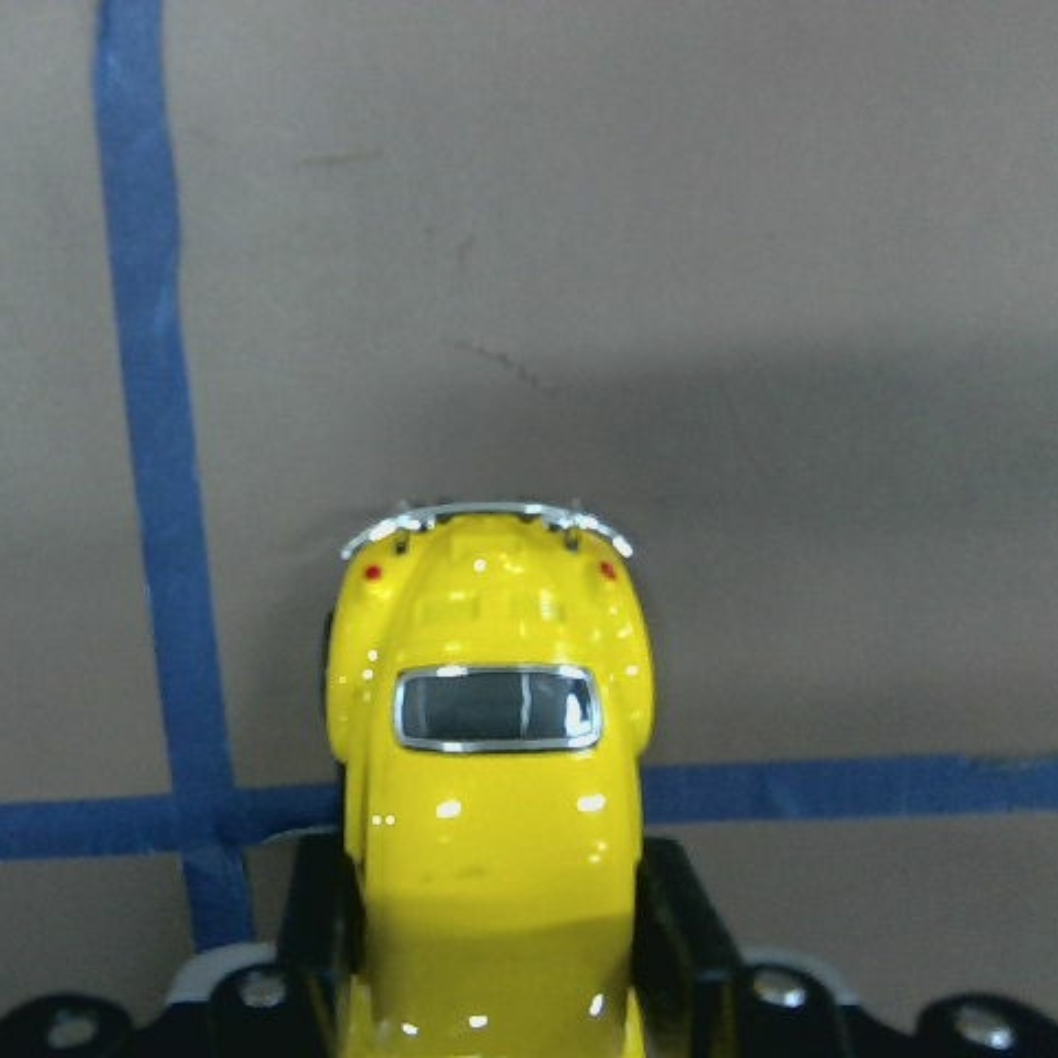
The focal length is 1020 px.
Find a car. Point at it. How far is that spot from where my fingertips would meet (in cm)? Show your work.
Where the fingertips would meet: at (486, 899), depth ≈ 16.0 cm
Car: at (486, 671), depth ≈ 12.9 cm
Forward = object depth - fingertip depth = 12.9 - 16.0 = -3.1 cm
Right of the fingertips ≈ -0.2 cm
Down from the fingertips ≈ -4.0 cm
Distance = √(forward² + right² + down²) = √((-3.1)² + (-0.2)² + (-4.0)²) = 5.1 cm
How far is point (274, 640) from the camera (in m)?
0.164
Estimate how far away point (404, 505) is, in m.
0.159
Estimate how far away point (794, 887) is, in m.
0.169
